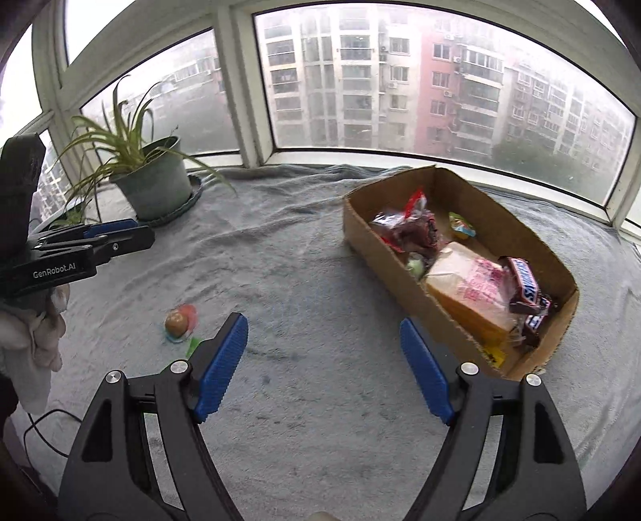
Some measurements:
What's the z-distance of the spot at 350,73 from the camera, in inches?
Roughly 12.7 inches
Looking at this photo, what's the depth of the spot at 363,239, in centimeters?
Roughly 24.4 centimeters
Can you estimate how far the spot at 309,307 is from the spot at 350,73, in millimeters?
Roughly 358 millimeters
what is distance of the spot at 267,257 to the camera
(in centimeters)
Roughly 29.4 centimeters
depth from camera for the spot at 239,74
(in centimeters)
Roughly 30.8 centimeters
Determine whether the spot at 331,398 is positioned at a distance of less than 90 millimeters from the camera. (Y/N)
N
